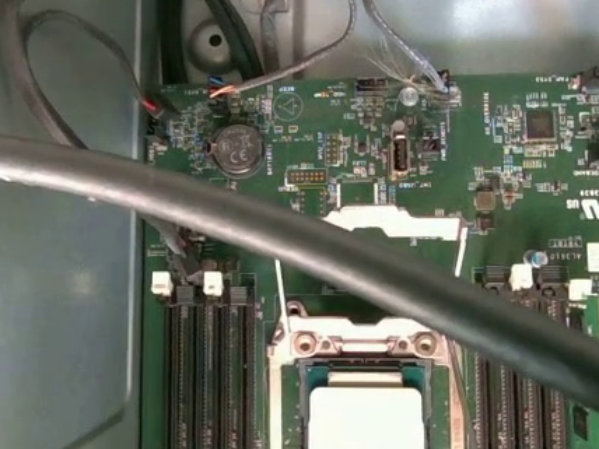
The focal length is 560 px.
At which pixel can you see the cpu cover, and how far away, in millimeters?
(396,227), 170 millimeters

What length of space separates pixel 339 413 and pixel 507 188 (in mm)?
110

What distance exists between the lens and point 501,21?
9.49 inches

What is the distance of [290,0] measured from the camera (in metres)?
0.251

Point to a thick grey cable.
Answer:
[132, 168]

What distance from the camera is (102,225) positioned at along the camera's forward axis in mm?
198

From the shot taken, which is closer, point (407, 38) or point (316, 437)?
point (316, 437)

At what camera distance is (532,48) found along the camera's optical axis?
239 millimetres

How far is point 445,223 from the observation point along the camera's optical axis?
17.0 cm

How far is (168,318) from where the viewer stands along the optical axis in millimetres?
221

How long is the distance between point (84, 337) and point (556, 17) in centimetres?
23.0

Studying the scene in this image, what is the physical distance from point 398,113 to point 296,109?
42 mm

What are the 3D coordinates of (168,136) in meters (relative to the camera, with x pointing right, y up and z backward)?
(-0.055, 0.037, -0.233)

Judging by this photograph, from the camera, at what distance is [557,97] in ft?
0.728

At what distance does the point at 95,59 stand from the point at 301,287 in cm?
11.4

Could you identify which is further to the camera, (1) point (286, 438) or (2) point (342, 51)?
(2) point (342, 51)

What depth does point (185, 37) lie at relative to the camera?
0.832 feet

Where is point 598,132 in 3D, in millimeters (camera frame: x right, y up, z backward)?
(119, 37, -219)
